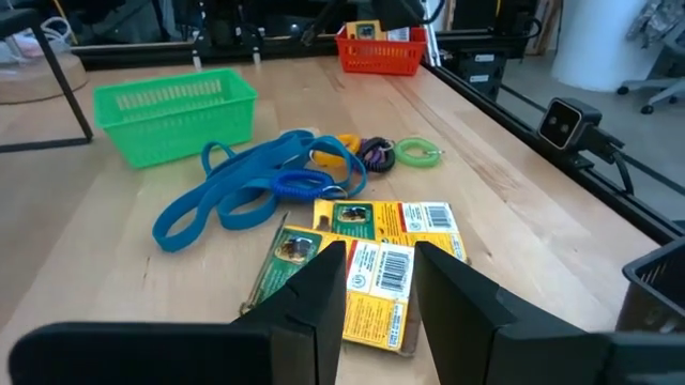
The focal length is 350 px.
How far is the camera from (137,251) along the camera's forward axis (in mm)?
255

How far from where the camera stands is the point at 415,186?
0.333 m

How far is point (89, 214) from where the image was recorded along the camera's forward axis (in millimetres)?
286

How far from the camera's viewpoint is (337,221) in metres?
0.267

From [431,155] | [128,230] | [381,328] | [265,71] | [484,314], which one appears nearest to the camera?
[484,314]

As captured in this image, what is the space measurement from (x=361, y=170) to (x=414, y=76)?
0.337m

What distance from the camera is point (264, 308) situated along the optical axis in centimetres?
6.4

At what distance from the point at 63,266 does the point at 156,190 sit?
0.094 metres

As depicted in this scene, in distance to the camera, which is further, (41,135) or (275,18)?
(275,18)

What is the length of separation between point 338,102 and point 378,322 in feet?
1.183

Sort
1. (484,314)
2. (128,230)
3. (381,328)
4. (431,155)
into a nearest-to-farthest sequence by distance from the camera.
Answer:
(484,314)
(381,328)
(128,230)
(431,155)

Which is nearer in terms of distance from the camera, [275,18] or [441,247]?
[441,247]

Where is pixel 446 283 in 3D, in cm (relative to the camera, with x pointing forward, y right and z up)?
(7.9, 2.3, -2.0)

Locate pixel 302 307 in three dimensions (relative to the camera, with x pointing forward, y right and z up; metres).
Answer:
(0.064, -0.008, -0.021)

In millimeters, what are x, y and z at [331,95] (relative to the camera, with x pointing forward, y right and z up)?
(513, -21, 146)

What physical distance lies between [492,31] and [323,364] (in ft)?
2.755

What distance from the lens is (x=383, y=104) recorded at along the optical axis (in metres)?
0.489

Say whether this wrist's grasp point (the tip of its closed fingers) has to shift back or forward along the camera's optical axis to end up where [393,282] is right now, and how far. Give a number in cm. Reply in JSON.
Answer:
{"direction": "forward", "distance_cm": 10.4}

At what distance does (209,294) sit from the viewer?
228mm

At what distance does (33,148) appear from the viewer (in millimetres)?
365

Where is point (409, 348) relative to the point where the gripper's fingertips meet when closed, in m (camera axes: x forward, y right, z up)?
(0.084, 0.026, -0.067)

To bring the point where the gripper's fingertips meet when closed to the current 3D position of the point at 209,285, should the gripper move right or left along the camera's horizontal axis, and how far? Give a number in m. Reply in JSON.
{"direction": "left", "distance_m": 0.102}

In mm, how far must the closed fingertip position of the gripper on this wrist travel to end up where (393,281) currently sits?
112

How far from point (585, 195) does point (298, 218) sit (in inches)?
10.63

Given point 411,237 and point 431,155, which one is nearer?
point 411,237

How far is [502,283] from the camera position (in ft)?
0.792

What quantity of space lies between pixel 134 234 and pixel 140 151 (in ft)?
0.316
